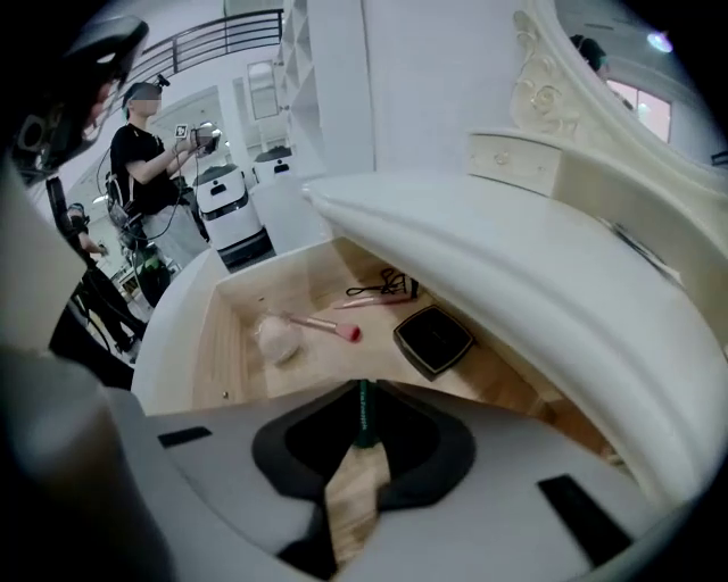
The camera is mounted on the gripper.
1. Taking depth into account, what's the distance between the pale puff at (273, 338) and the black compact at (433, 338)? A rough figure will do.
16 cm
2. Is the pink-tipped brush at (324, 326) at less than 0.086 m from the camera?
nope
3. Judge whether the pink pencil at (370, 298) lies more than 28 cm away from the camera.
nope
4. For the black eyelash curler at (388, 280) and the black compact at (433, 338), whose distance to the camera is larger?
the black eyelash curler
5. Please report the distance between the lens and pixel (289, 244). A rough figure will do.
81 cm
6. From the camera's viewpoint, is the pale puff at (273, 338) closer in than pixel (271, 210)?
yep
